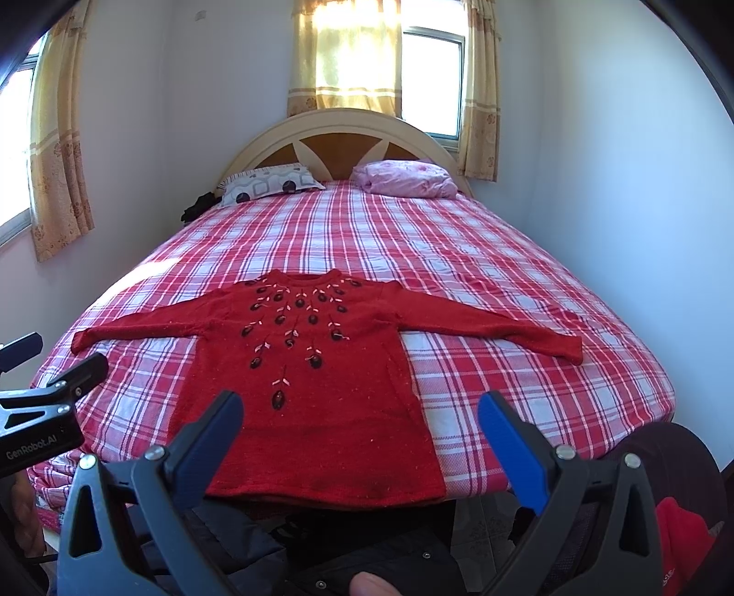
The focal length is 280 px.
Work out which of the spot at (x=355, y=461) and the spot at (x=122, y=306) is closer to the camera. the spot at (x=355, y=461)
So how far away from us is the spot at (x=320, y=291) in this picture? 0.59 m
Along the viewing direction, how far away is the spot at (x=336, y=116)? 1.53 m
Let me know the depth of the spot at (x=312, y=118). 1.53 m
